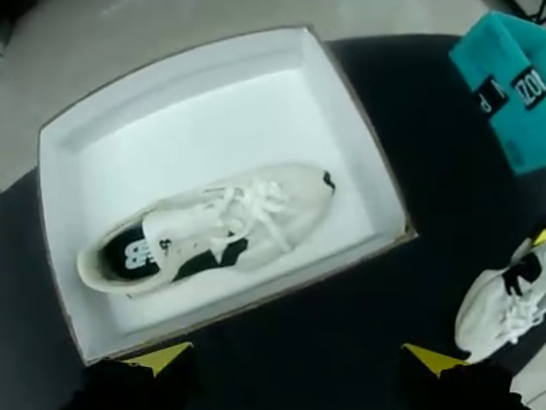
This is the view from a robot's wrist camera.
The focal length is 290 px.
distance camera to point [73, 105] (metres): 0.276
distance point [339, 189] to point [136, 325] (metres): 0.325
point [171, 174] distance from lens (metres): 0.365
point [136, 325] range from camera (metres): 0.320
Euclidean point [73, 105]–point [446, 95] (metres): 0.582
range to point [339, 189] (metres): 0.373
